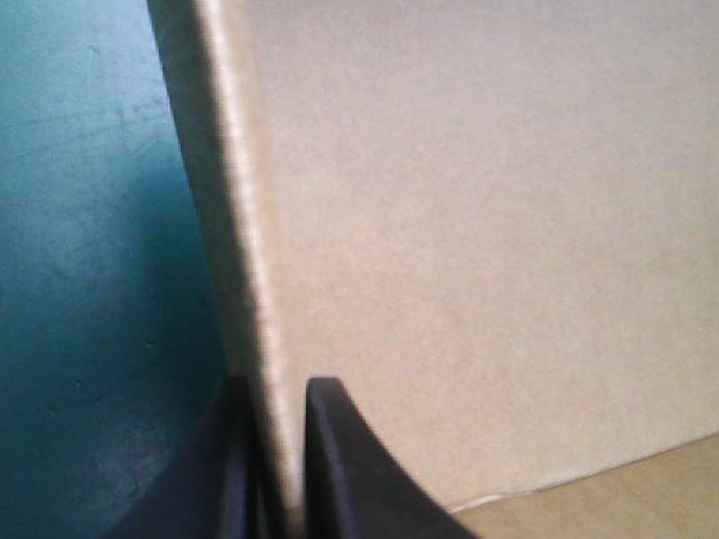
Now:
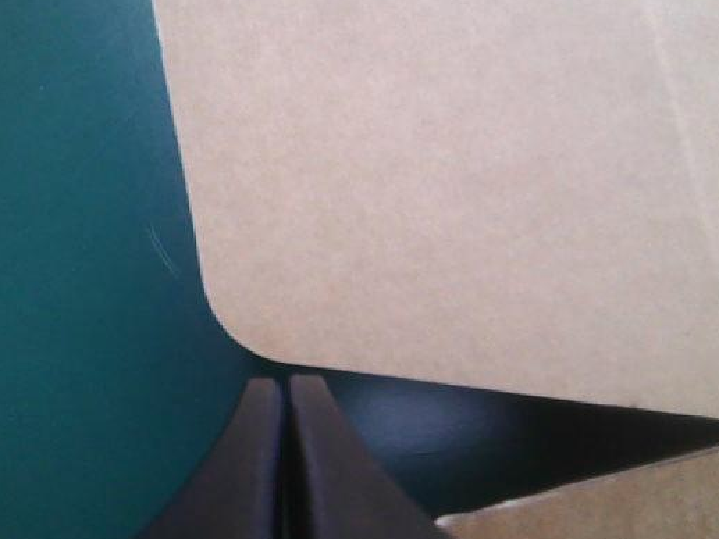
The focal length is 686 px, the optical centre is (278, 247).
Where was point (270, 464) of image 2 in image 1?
on the gripper
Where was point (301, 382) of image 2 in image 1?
on the gripper
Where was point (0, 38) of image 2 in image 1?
out of view
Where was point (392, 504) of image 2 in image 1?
on the gripper
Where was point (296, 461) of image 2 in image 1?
on the gripper
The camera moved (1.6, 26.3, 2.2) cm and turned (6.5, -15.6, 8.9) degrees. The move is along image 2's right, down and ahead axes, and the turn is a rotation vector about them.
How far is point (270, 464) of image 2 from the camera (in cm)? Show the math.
Same point in image 1: it moves with the camera, so can't triangulate
Depth by eye ≈ 8.8 cm
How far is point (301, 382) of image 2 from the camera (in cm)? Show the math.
Same point in image 1: it moves with the camera, so can't triangulate
Depth by eye ≈ 11.3 cm
